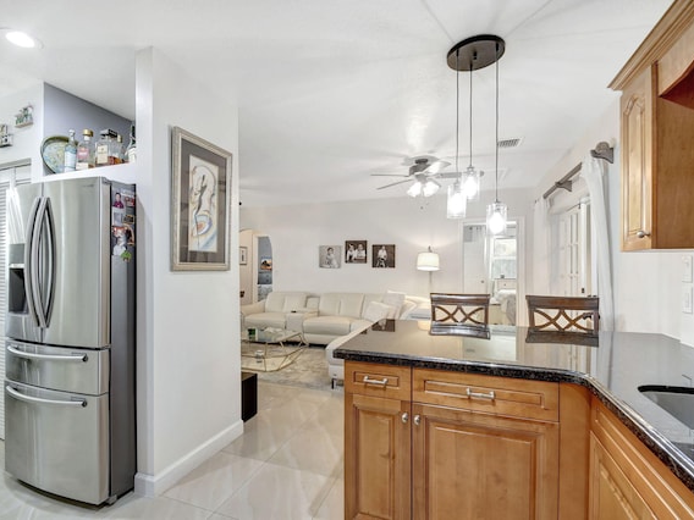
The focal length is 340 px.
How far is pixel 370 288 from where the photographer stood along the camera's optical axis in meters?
6.31

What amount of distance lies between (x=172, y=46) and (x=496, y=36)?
1.75 m

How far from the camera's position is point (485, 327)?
209cm

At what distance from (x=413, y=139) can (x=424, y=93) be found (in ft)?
2.99

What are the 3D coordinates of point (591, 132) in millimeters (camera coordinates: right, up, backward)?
(2079, 1089, -3047)

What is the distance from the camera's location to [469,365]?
137cm

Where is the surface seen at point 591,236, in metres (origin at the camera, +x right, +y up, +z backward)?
(2.12, 0.21, -3.11)

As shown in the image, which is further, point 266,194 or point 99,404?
point 266,194

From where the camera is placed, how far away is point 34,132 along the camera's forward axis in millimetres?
2272

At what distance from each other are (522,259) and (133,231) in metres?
5.36

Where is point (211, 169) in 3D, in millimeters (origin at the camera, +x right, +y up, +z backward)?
(-922, 619, -2295)

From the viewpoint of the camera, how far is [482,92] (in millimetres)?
2458

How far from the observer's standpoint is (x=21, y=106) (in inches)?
91.1

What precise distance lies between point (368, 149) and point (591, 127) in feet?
6.43

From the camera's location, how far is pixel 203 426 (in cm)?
223

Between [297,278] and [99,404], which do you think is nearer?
[99,404]

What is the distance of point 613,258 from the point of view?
267cm

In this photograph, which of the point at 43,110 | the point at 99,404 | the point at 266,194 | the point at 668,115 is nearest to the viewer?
the point at 668,115

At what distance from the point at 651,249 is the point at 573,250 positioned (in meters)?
2.84

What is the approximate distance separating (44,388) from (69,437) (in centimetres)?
31

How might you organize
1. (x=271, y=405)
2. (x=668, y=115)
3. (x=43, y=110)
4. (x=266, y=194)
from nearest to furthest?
(x=668, y=115) < (x=43, y=110) < (x=271, y=405) < (x=266, y=194)

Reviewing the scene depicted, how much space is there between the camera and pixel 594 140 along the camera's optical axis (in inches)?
117

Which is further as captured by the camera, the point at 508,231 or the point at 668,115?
the point at 508,231
